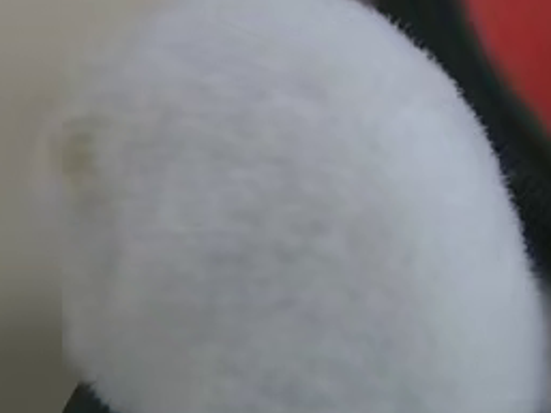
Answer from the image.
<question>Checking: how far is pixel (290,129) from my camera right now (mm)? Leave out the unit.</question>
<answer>61</answer>
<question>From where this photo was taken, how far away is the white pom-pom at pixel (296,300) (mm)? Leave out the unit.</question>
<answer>59</answer>
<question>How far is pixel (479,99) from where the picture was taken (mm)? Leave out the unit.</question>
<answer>148</answer>
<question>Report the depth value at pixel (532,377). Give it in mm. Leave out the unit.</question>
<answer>67</answer>
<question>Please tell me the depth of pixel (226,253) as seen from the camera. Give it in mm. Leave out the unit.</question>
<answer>60</answer>
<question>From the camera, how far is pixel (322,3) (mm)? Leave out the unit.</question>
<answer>69</answer>
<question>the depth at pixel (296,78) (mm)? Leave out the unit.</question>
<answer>63</answer>
